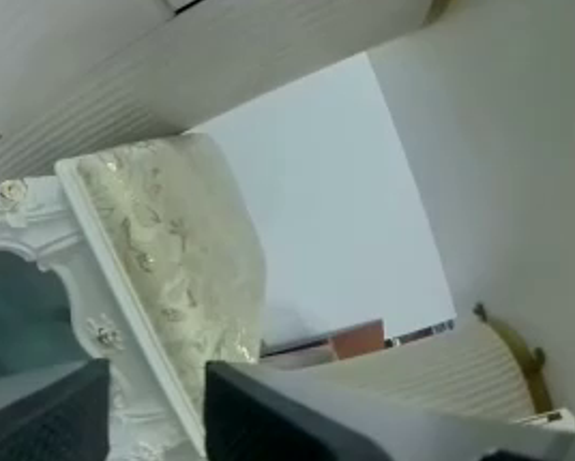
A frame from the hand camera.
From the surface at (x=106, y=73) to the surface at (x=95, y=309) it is 20.4 cm.
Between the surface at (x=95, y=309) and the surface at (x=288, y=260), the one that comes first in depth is the surface at (x=95, y=309).
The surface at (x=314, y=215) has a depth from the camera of 168.7 cm.
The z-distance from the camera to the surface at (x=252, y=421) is 7.8 cm.
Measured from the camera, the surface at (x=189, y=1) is 21.0 cm away.
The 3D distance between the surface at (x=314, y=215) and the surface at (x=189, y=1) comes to 149.3 cm.
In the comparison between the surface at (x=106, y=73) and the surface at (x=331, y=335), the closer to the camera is the surface at (x=106, y=73).
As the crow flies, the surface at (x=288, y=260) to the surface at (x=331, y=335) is 48.3 cm.
